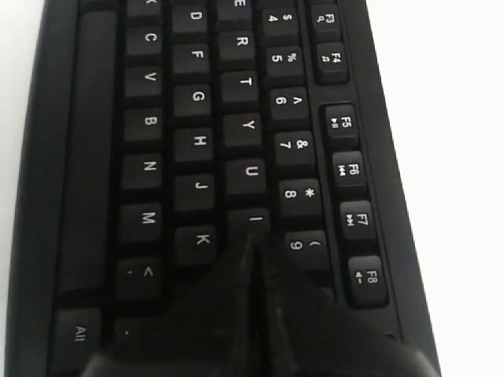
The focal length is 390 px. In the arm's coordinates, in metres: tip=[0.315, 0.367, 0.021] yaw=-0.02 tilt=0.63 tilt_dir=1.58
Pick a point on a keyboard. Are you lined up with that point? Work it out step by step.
Keyboard: pixel (196, 141)
Spot straight below the gripper: (255, 281)
Gap right in the image ≈ -0.023 m
Gap up in the image ≈ 0.051 m
Image right, in the arm's axes = (cos(yaw), sin(yaw)) = (cos(-0.02), sin(-0.02)) = (1.000, -0.020)
Image up, in the arm's axes = (-sin(yaw), cos(yaw)) = (0.020, 1.000)
Move = gap right × image right + gap up × image up = -0.023 × (1.000, -0.020) + 0.051 × (0.020, 1.000) = (-0.022, 0.051) m
Goal = tip + move = (0.315, 0.367) + (-0.022, 0.051) = (0.293, 0.418) m
Distance to move = √((-0.022)² + 0.051²) = 0.056 m
Lined up (within 0.02 m)? 0.056 ≥ 0.02, so no
